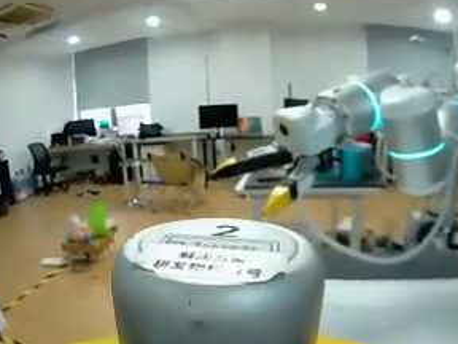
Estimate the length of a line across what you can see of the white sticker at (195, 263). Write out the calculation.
True size: about 3.0 cm
Edge pixels: (143, 259), (284, 270)
Size in the image = sqrt((284 - 143)^2 + (270 - 259)^2) = 141 px
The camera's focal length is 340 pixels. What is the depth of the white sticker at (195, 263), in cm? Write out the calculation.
Distance = focal length * true size / size in the image = 340 * 3.0 / 141 = 7.2 cm
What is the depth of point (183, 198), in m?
4.355
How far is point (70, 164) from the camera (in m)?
5.368
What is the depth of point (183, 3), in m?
3.808
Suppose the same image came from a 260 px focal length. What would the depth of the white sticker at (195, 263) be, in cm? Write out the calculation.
Distance = focal length * true size / size in the image = 260 * 3.0 / 141 = 5.5 cm
